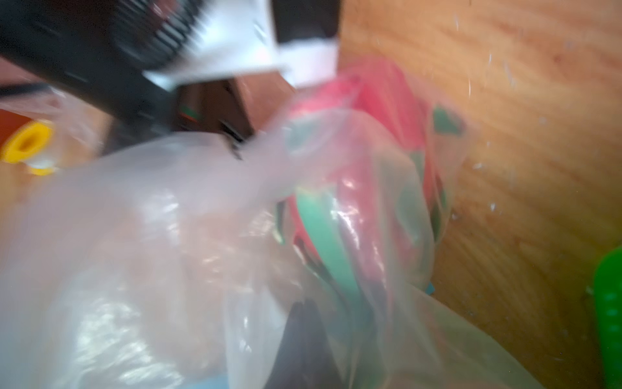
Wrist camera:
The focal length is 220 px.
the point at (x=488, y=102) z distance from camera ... 20.1 centimetres
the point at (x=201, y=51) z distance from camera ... 8.7 centimetres
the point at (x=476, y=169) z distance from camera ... 17.8 centimetres
